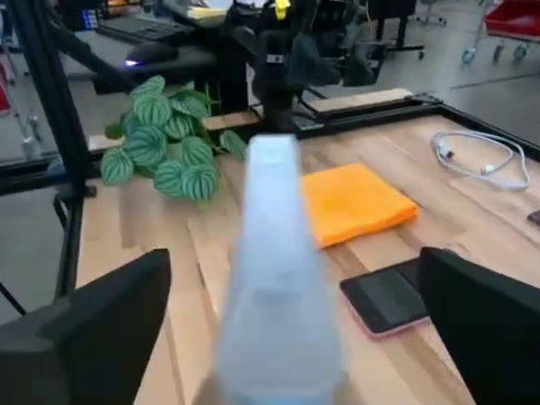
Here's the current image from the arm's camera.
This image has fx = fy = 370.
The alignment correction needed for the phone at pixel 380,291 in the gripper's own frame is 114 millimeters to the right and 171 millimeters down.
The fingertips would draw even with the phone at pixel 380,291 after a forward move of 239 millimeters.
With respect to the fingers, the orange fabric at pixel 358,207 is located on the right.
